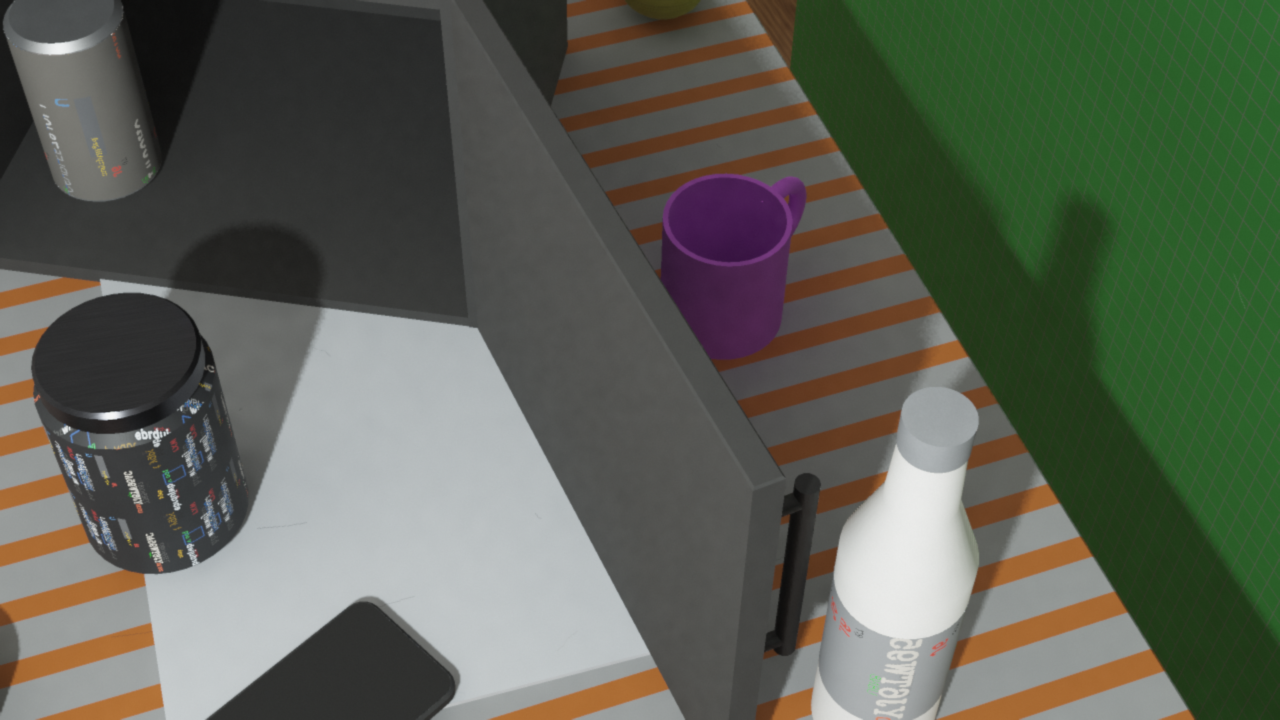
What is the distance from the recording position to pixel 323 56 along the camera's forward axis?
1.158 m

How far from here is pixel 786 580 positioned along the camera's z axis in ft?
2.535

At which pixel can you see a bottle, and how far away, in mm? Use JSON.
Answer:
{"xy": [903, 573], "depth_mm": 733}

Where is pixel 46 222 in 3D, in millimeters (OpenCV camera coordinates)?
(-355, -82, 1057)

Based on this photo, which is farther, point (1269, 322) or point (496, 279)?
point (1269, 322)

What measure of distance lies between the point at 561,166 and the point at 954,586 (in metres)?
0.244

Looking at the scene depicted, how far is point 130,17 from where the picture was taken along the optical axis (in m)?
1.181

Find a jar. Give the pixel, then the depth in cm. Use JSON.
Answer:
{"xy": [140, 431], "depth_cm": 82.1}

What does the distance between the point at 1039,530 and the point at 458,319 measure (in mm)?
345

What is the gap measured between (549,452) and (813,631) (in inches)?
6.70

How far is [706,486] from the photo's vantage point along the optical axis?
0.704m

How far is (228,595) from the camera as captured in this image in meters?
0.900

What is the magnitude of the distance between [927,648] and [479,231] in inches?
12.97

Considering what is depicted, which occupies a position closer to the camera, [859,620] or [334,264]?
[859,620]

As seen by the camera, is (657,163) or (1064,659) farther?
(657,163)

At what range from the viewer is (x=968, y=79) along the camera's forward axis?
52.69 inches

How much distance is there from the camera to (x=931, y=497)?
70.5 centimetres

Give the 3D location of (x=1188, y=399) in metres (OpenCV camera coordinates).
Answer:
(0.357, 0.026, 1.152)

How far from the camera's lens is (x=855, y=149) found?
1.590 metres
